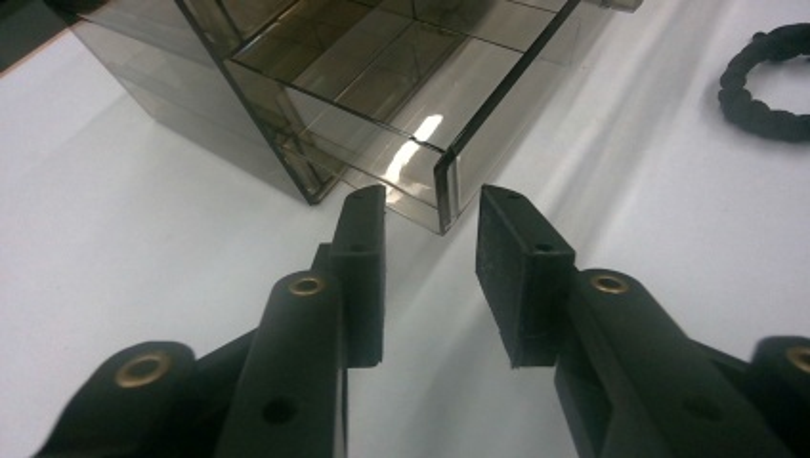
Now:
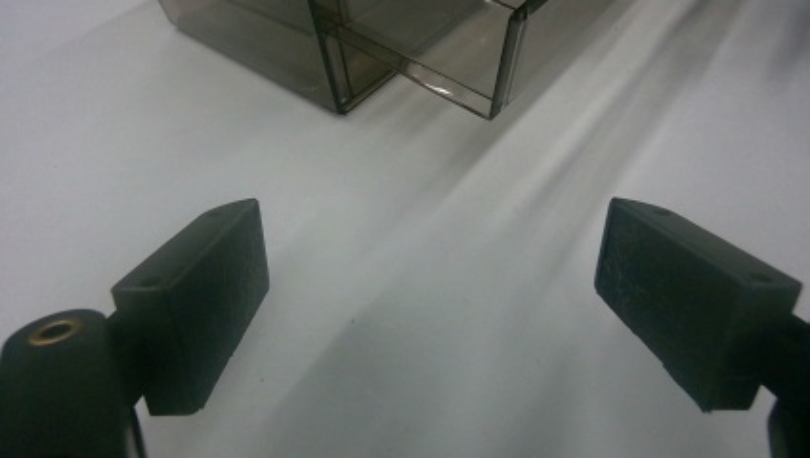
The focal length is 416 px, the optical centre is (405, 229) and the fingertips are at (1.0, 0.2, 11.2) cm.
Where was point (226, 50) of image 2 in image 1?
[202, 142]
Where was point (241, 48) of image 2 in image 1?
[216, 141]
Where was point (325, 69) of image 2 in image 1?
[287, 172]
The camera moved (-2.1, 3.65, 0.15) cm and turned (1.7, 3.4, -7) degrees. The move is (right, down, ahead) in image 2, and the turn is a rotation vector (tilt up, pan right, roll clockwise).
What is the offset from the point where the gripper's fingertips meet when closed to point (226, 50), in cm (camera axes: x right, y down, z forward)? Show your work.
In image 1: (202, 142)
Lens distortion: small
Without the rotation = (202, 142) rotated by (-1.7, -3.4, 7) degrees = (184, 126)
Disparity in y = 126 - 50 = 76 px
Pixels from centre = 126 - 229 = -103 px
Depth = (focal length * move down - pixels from centre * move ahead) / disparity = (416 * 3.65 - (-103) * 0.15) / 76 = (1518.4 - (-15.45)) / 76 = 1533.85 / 76 = 20.2 cm
Right of the camera = (x - centre x) * depth / focal length = (226 - 405) * 20.2 / 416 = -8.7 cm
Down from the camera = (y - centre y) * depth / focal length = (50 - 229) * 20.2 / 416 = -8.7 cm
Offset = (right, down, depth) - fingertips = (-8.7, -8.7, 20.2) - (1.0, 0.2, 11.2) = (-9.7, -8.9, 9.0) cm
Between the fingers? no
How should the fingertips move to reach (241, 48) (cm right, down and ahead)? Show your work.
In image 1: (216, 141)
Lens distortion: small
Without the rotation = (216, 141) rotated by (-1.7, -3.4, 7) degrees = (199, 127)
Disparity in y = 127 - 48 = 79 px
Pixels from centre = 127 - 229 = -102 px
Depth = (focal length * move down - pixels from centre * move ahead) / disparity = (416 * 3.65 - (-102) * 0.15) / 79 = (1518.4 - (-15.3)) / 79 = 1533.7 / 79 = 19.4 cm
Right of the camera = (x - centre x) * depth / focal length = (241 - 405) * 19.4 / 416 = -7.6 cm
Down from the camera = (y - centre y) * depth / focal length = (48 - 229) * 19.4 / 416 = -8.4 cm
Offset = (right, down, depth) - fingertips = (-7.6, -8.4, 19.4) - (1.0, 0.2, 11.2) = (-8.6, -8.6, 8.2) cm
Between the fingers? no
